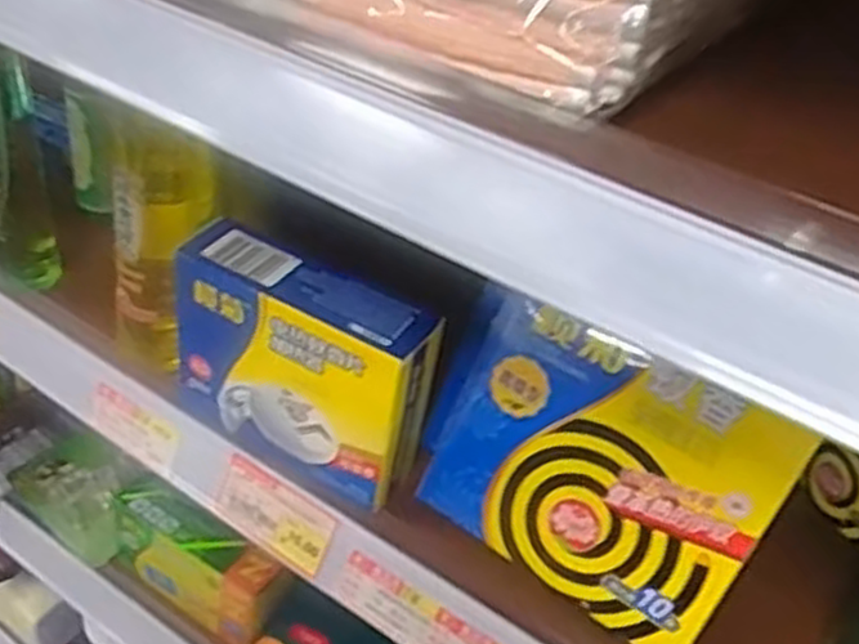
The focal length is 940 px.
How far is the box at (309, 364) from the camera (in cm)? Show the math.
Edge pixels: (173, 296), (426, 413)
Physical size ≈ 13.8 cm
Size in pixels = √((426 - 173)² + (413 - 296)²) = 279 px
Distance from the camera = focal length · physical size / size in pixels = 940 · 13.8 / 279 = 46.5 cm
